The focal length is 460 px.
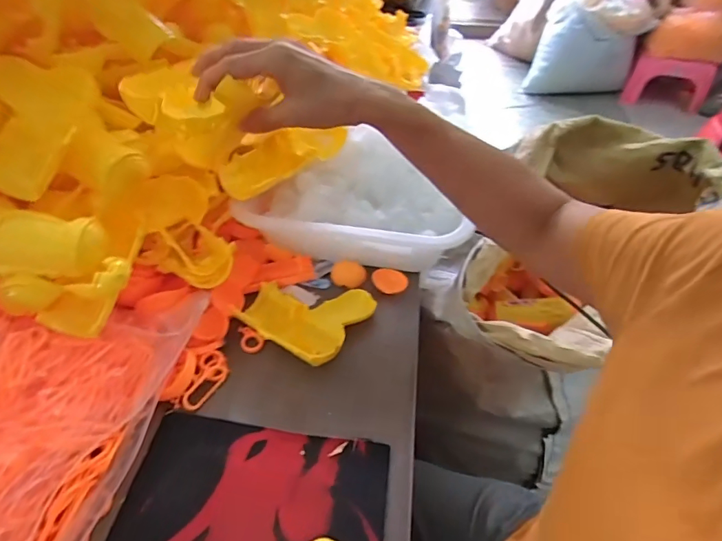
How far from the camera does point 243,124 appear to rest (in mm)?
390

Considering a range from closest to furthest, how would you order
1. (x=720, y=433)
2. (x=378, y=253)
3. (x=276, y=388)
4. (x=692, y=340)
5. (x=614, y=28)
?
1. (x=720, y=433)
2. (x=692, y=340)
3. (x=276, y=388)
4. (x=378, y=253)
5. (x=614, y=28)

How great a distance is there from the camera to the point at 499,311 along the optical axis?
0.79 m

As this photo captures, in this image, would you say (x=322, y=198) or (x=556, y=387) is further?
(x=556, y=387)

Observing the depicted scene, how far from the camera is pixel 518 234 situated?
16.54 inches

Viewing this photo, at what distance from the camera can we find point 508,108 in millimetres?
2608

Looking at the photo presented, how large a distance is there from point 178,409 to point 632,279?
0.42 m

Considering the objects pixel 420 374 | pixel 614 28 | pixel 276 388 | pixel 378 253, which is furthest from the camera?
pixel 614 28

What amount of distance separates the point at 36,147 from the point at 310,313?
1.025ft

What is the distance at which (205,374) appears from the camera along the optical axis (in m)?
0.48

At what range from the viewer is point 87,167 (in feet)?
1.46

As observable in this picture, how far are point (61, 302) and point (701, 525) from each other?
1.556 feet

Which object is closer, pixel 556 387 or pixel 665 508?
pixel 665 508

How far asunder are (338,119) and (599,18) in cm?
262.9

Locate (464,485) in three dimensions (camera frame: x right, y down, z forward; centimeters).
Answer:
(13.4, 27.9, 60.5)

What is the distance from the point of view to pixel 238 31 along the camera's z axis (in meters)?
0.63

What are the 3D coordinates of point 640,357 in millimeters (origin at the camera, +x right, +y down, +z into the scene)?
(168, 52, 284)

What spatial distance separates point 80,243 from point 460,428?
0.60 metres

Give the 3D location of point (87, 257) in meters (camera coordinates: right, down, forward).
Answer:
(-0.243, -0.012, 0.407)

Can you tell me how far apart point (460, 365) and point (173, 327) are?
35.8 cm

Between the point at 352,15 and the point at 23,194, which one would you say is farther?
the point at 352,15

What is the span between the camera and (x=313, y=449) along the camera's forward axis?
439 mm

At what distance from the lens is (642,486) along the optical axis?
0.24 meters
